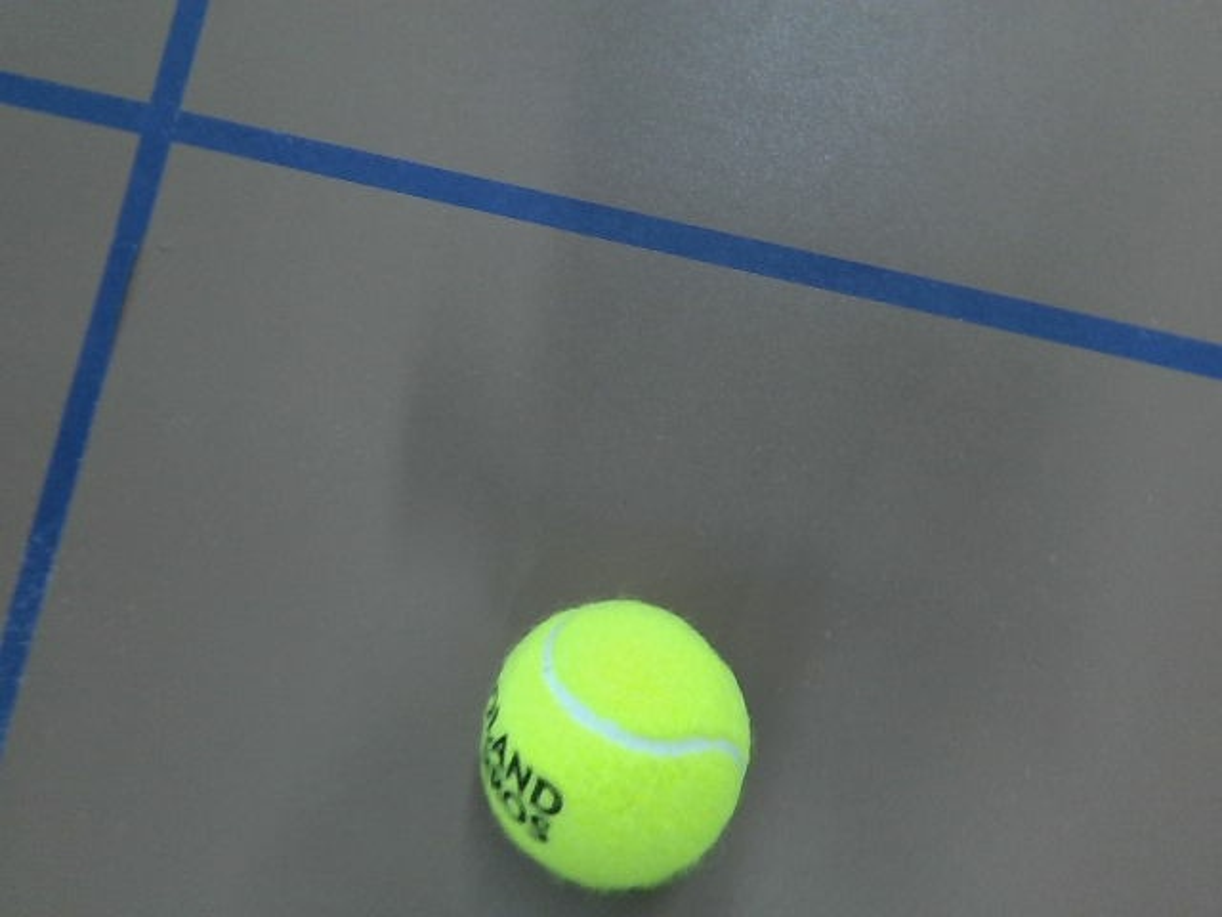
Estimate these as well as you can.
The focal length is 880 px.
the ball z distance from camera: 203 mm.
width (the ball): 67 mm.
